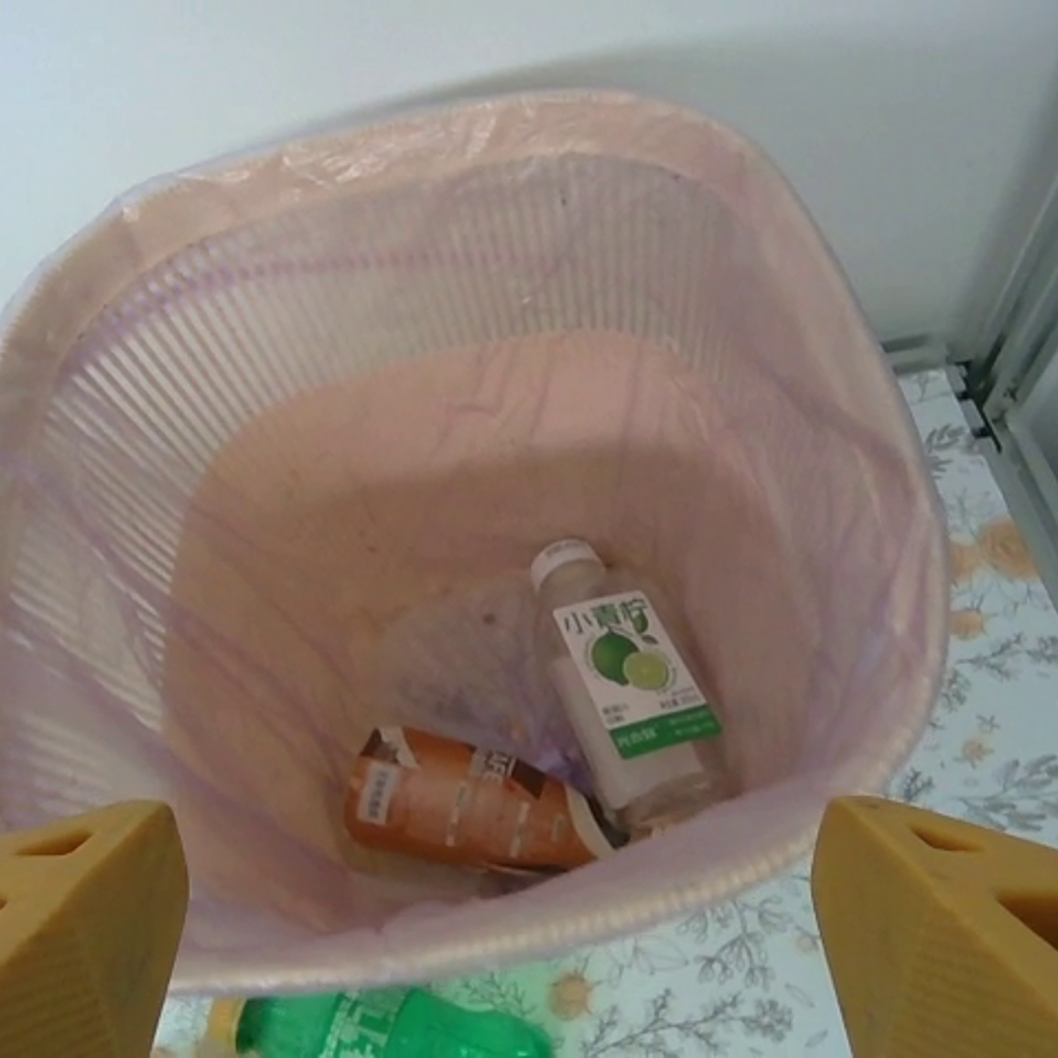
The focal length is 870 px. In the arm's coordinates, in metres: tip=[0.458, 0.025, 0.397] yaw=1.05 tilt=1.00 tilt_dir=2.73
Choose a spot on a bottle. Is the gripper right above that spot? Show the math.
Bottle: pixel (646, 721)
Spot straight below the gripper: (571, 923)
Gap right in the picture ≈ 0.018 m
Gap up in the picture ≈ 0.109 m
Picture right, in the arm's axes = (cos(yaw), sin(yaw)) = (cos(1.05), sin(1.05)) = (0.498, 0.867)
Picture up, in the arm's axes = (-sin(yaw), cos(yaw)) = (-0.867, 0.498)
Move = gap right * picture right + gap up * picture up = 0.018 * (0.498, 0.867) + 0.109 * (-0.867, 0.498) = (-0.086, 0.070) m
Goal = tip + move = (0.458, 0.025) + (-0.086, 0.070) = (0.372, 0.095) m
Distance to move = sqrt((-0.086)^2 + 0.070^2) = 0.111 m
Lined up (within 0.02 m)? 0.111 >= 0.02, so no
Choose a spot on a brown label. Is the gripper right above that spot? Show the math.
Brown label: pixel (430, 794)
Spot straight below the gripper: (571, 923)
Gap right in the picture ≈ -0.086 m
Gap up in the picture ≈ 0.082 m
Picture right, in the arm's axes = (cos(yaw), sin(yaw)) = (cos(1.05), sin(1.05)) = (0.498, 0.867)
Picture up, in the arm's axes = (-sin(yaw), cos(yaw)) = (-0.867, 0.498)
Move = gap right * picture right + gap up * picture up = -0.086 * (0.498, 0.867) + 0.082 * (-0.867, 0.498) = (-0.114, -0.034) m
Goal = tip + move = (0.458, 0.025) + (-0.114, -0.034) = (0.344, -0.009) m
Distance to move = sqrt((-0.114)^2 + (-0.034)^2) = 0.119 m
Lined up (within 0.02 m)? 0.119 >= 0.02, so no
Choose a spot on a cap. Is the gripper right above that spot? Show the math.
Cap: pixel (571, 549)
Spot straight below the gripper: (571, 923)
Gap right in the picture ≈ -0.014 m
Gap up in the picture ≈ 0.220 m
Picture right, in the arm's axes = (cos(yaw), sin(yaw)) = (cos(1.05), sin(1.05)) = (0.498, 0.867)
Picture up, in the arm's axes = (-sin(yaw), cos(yaw)) = (-0.867, 0.498)
Move = gap right * picture right + gap up * picture up = -0.014 * (0.498, 0.867) + 0.220 * (-0.867, 0.498) = (-0.198, 0.097) m
Goal = tip + move = (0.458, 0.025) + (-0.198, 0.097) = (0.260, 0.122) m
Distance to move = sqrt((-0.198)^2 + 0.097^2) = 0.220 m
Lined up (within 0.02 m)? 0.220 >= 0.02, so no
